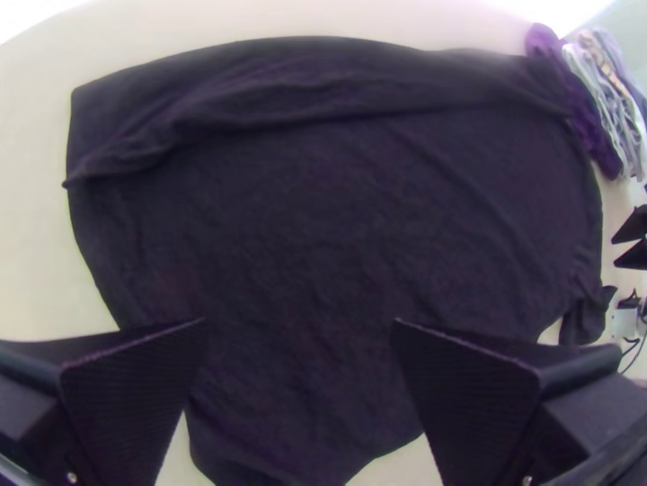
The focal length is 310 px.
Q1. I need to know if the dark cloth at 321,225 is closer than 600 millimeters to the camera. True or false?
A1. True

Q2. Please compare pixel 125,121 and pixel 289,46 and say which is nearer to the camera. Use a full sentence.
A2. In the depth comparison of pixel 125,121 and pixel 289,46, the closer one is pixel 125,121.

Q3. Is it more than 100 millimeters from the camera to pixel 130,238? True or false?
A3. True

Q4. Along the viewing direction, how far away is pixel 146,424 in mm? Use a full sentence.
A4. Seen from the camera, pixel 146,424 lies at a depth of 61 millimeters.

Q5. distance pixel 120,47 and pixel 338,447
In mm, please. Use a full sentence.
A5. As the crow flies, pixel 120,47 to pixel 338,447 is 440 millimeters.

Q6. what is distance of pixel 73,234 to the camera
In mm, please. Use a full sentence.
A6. Pixel 73,234 has a depth from the camera of 194 millimeters.

